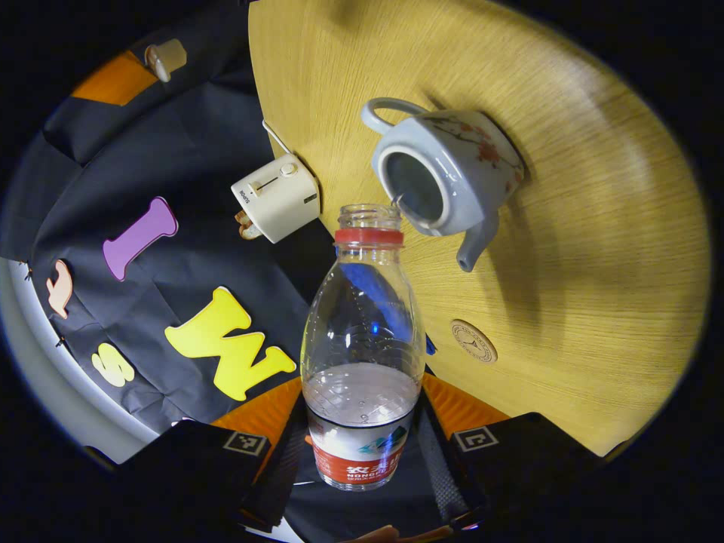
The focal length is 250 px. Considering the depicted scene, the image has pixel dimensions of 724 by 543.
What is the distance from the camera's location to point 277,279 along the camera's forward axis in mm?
609

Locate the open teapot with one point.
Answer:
(443,177)

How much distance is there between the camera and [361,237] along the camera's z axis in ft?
0.304

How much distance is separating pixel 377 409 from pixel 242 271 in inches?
23.55

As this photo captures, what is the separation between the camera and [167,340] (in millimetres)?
545

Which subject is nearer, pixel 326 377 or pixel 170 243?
pixel 326 377

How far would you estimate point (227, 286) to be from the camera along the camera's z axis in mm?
577

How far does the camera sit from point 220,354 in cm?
59.2

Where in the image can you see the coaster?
(473, 341)

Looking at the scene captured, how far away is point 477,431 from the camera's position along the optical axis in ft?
0.208

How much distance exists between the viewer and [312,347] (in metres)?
0.096

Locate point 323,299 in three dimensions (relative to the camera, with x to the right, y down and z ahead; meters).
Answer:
(-0.016, 0.013, 0.099)

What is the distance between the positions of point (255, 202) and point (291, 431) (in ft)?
1.375

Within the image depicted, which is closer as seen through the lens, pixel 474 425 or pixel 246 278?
pixel 474 425

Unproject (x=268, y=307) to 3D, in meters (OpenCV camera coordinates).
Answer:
(-0.257, 0.111, 0.612)

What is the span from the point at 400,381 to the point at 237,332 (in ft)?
2.115

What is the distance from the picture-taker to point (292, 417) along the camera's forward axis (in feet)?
0.291

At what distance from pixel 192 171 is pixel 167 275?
339 mm
